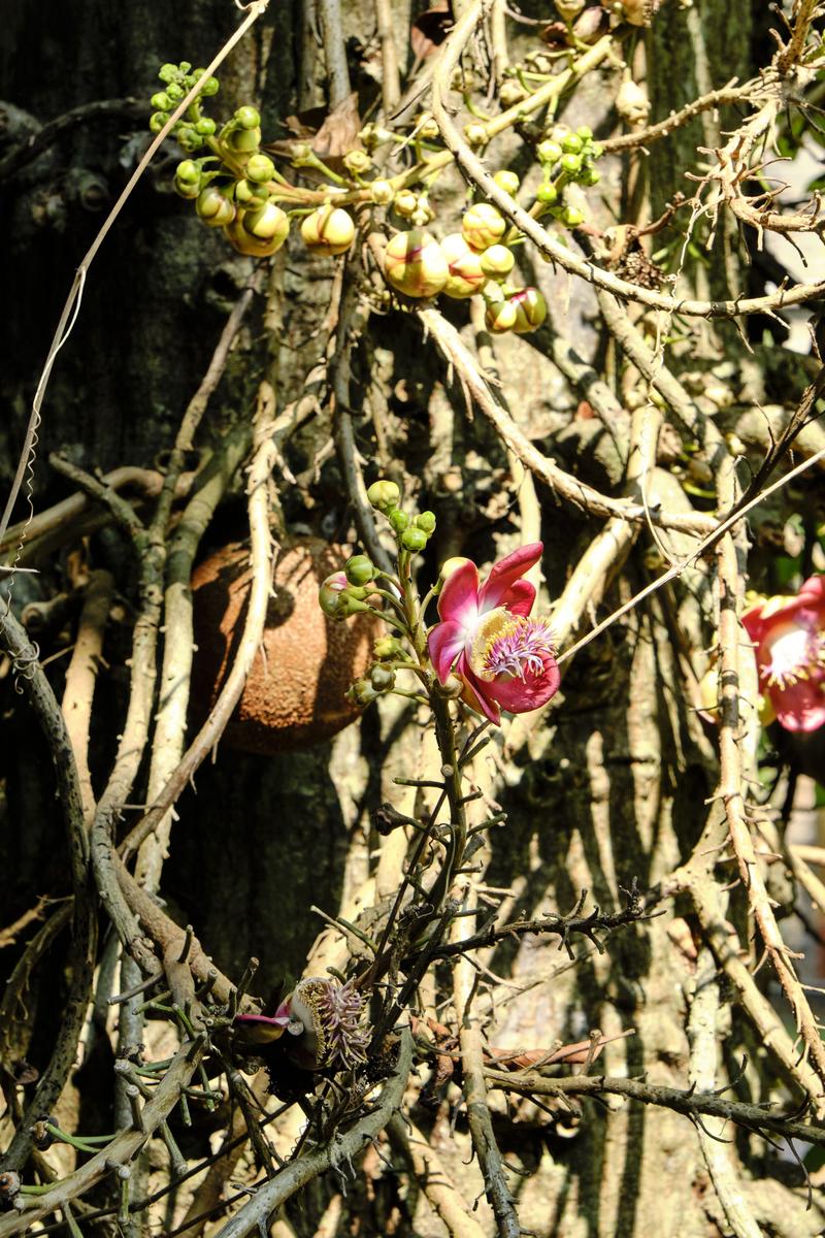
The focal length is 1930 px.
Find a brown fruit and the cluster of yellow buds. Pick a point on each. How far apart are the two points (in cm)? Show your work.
Brown fruit: pixel (286, 651), depth: about 123.9 cm
Cluster of yellow buds: pixel (467, 266), depth: about 121.6 cm
Difference across the image: about 27.0 cm
Depth difference = 123.9 - 121.6 = 2.3 cm
Total distance = sqrt(difference across the image^2 + depth difference^2) = sqrt(27.0^2 + 2.3^2) = 27.1 cm
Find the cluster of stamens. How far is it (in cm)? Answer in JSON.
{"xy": [510, 645], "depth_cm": 99.2}
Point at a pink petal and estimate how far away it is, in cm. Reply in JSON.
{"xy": [526, 688], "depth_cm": 101.0}
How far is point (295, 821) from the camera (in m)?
1.37
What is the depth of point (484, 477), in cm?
139.7
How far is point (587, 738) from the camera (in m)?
1.41
